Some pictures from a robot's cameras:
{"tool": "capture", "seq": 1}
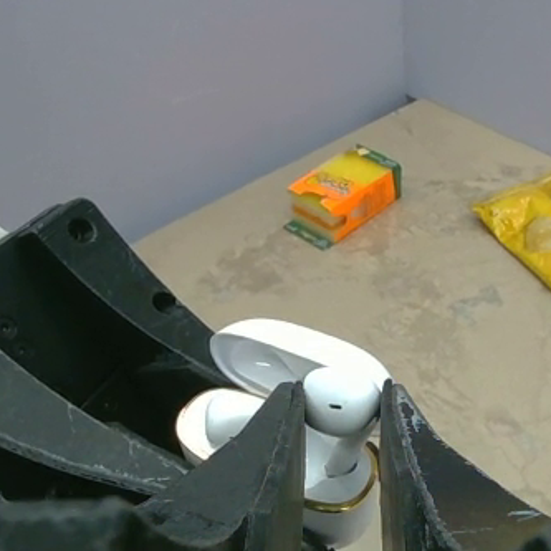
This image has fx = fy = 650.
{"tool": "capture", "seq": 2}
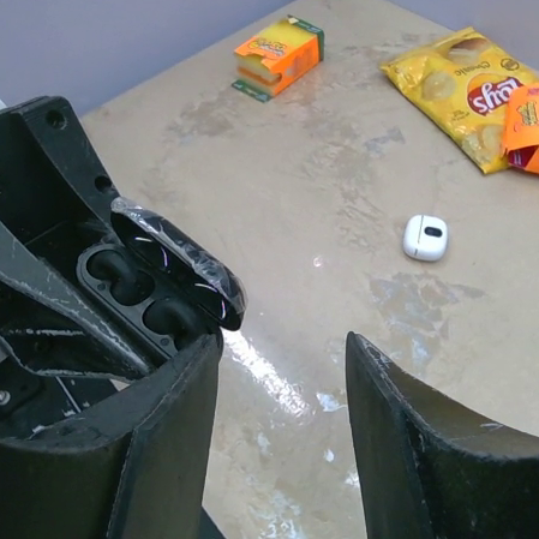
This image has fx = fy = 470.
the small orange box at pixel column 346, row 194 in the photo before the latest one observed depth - 71.9 centimetres
